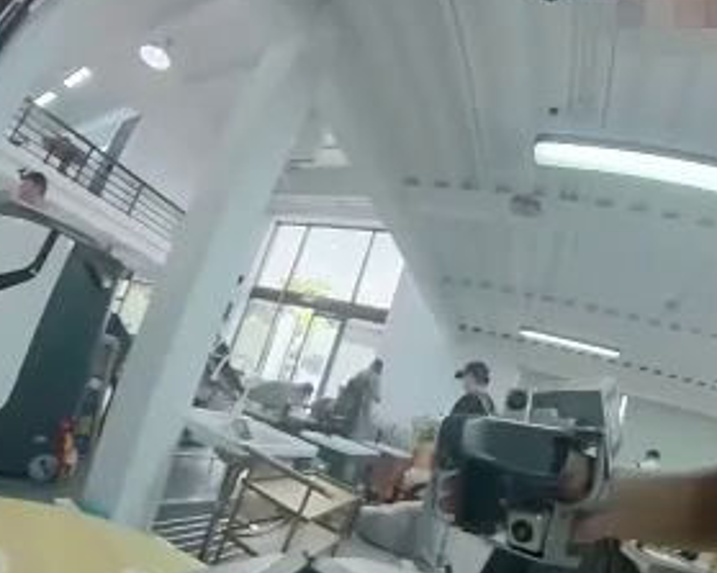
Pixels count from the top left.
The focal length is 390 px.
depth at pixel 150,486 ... 1213 millimetres
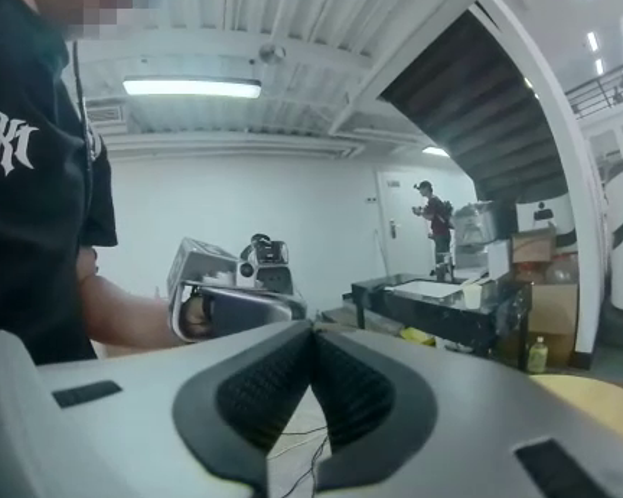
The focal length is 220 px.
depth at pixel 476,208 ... 1871 millimetres
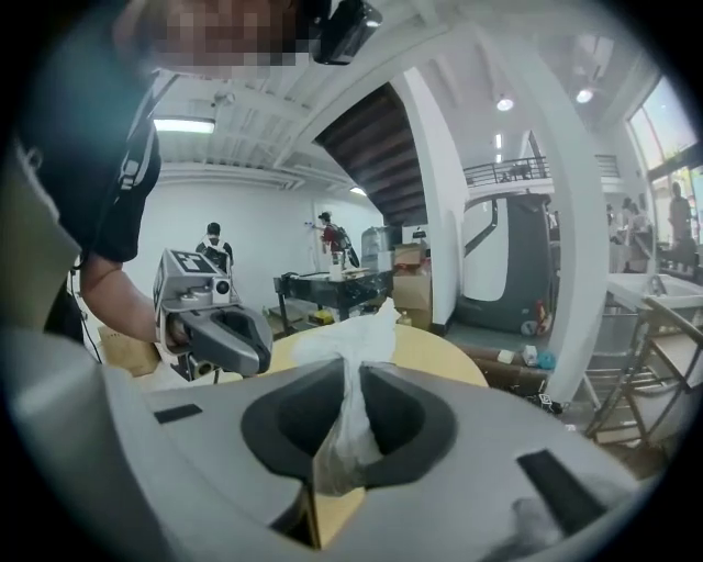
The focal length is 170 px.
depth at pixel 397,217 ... 3067 millimetres
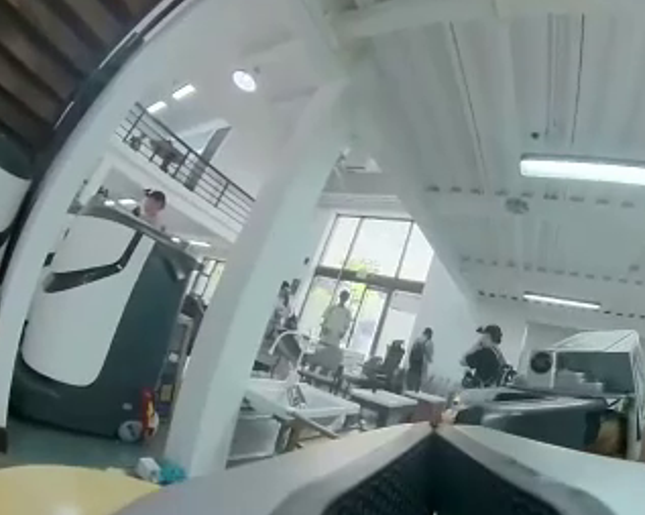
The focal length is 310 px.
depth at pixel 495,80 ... 1524 millimetres
